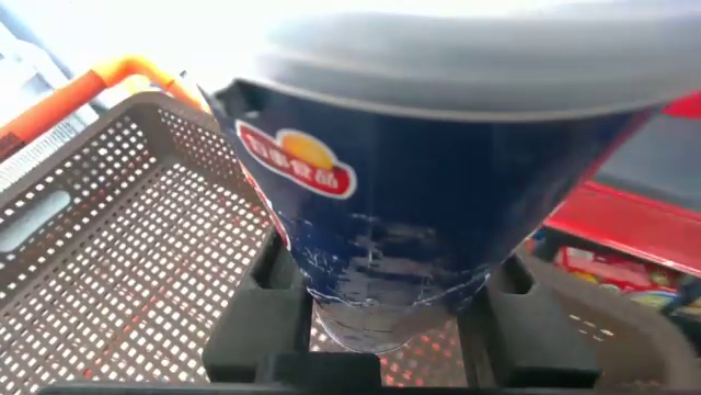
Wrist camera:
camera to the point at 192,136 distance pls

~0.386 m.

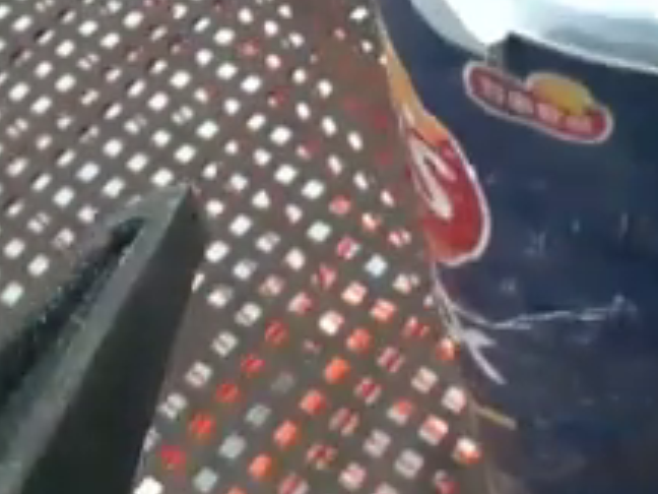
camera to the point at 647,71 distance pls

~0.067 m.

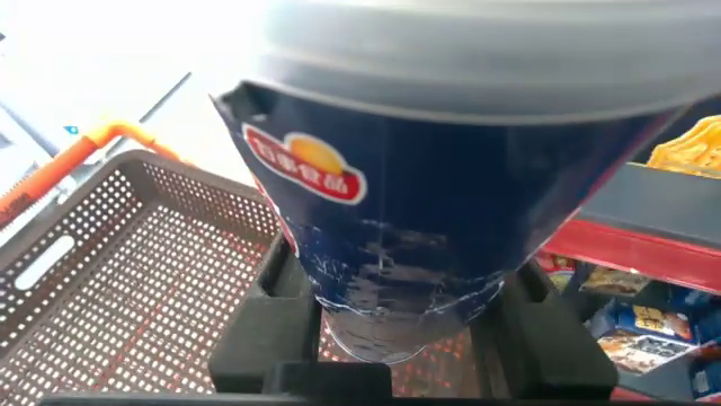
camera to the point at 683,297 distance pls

~0.557 m.

